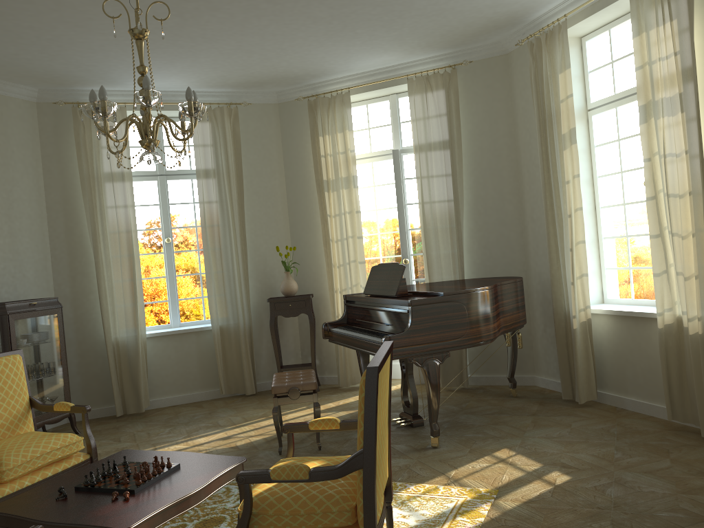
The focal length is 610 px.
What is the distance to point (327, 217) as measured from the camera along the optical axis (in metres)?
7.18

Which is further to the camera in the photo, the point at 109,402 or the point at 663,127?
the point at 109,402

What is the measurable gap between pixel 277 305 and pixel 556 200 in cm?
328

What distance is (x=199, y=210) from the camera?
749 cm

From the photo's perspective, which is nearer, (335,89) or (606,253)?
(606,253)

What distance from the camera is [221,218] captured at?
709cm

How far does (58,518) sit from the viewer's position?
266 centimetres

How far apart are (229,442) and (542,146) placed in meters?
3.90

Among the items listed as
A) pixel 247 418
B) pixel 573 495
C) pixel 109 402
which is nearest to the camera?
pixel 573 495

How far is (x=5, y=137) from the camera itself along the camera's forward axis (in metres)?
6.24

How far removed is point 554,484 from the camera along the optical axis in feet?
12.4

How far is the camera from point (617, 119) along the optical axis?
5479 millimetres

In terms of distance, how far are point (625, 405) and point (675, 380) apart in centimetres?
74

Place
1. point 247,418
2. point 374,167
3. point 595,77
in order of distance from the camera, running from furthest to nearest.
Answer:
1. point 374,167
2. point 247,418
3. point 595,77

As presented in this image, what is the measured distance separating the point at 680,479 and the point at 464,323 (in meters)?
1.74

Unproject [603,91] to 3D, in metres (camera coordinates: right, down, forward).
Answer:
(2.31, -1.59, 5.61)

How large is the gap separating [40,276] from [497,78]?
17.3ft

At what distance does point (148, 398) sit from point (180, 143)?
3038 millimetres

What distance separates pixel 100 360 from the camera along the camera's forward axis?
6765 millimetres

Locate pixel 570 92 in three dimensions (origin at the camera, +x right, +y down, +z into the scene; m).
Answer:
(1.91, -1.50, 5.32)

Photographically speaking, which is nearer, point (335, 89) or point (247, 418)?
point (247, 418)

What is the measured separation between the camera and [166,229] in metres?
7.31

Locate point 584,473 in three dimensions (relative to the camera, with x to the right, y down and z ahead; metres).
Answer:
(1.49, 1.34, 3.91)
